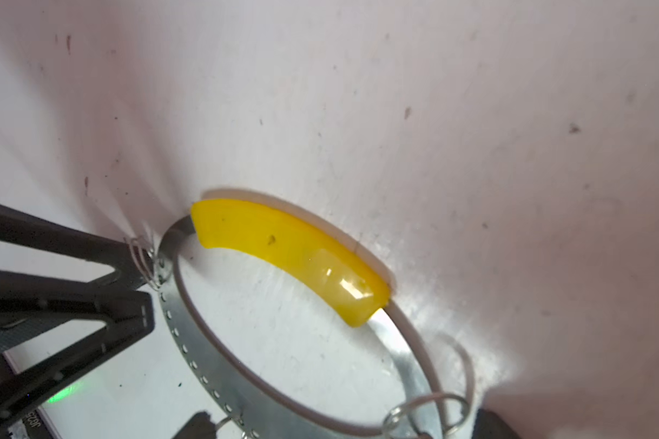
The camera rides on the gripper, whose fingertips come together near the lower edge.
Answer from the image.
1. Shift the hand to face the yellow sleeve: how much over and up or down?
Getting the TCP in line with the yellow sleeve takes 0.014 m left and 0.027 m up.
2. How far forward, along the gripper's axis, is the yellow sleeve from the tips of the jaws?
Ignoring sideways offset, the yellow sleeve is ahead of the fingertips along the tool axis by 0.041 m.
